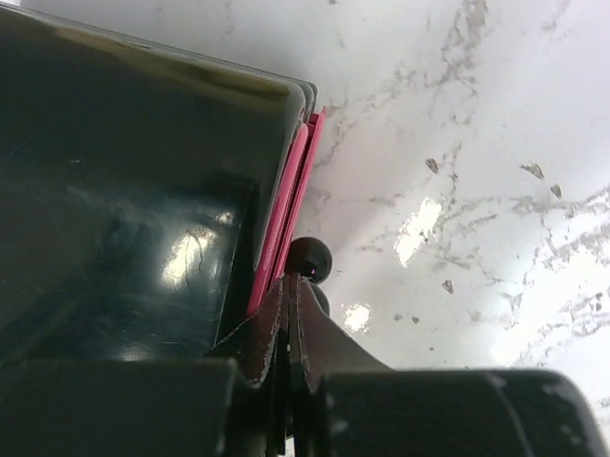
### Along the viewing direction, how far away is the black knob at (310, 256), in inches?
9.6 inches

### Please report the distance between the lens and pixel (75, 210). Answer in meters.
0.147 meters

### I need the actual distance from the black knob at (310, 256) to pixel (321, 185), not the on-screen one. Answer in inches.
2.1 inches

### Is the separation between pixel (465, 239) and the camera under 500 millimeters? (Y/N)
Y

